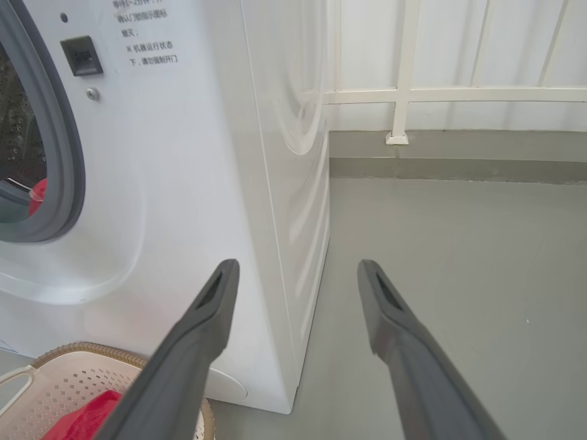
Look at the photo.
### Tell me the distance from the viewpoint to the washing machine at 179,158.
19.5 centimetres

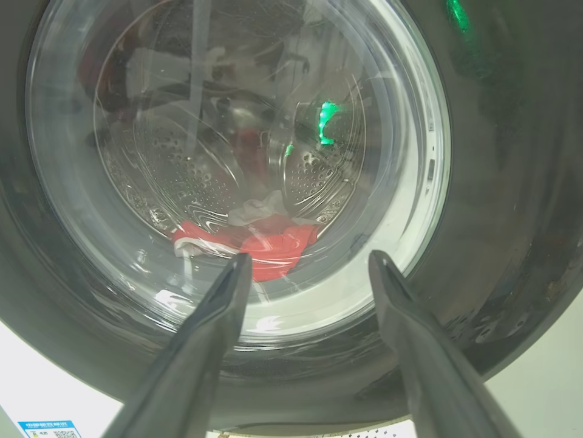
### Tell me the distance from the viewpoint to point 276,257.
35.4 centimetres

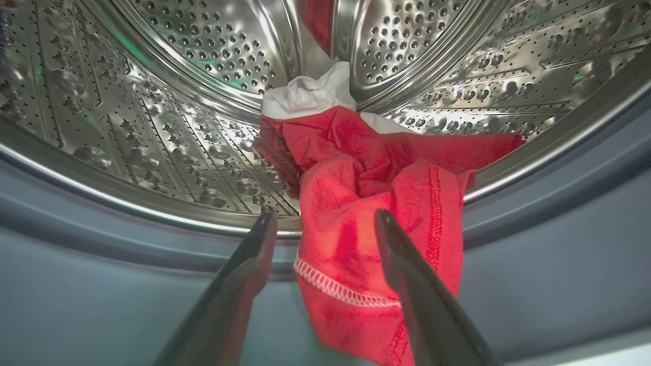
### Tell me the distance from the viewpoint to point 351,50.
30.9 centimetres

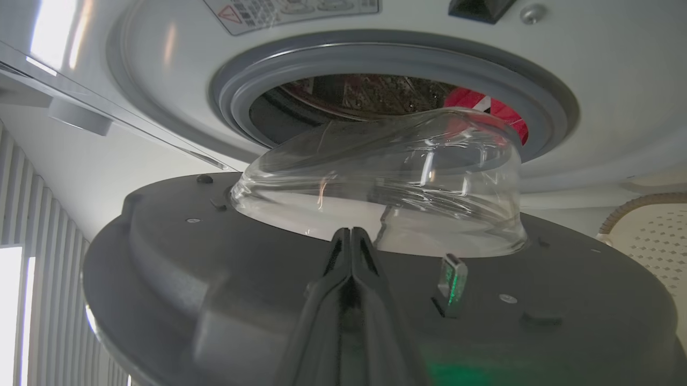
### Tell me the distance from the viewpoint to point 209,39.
13.1 centimetres

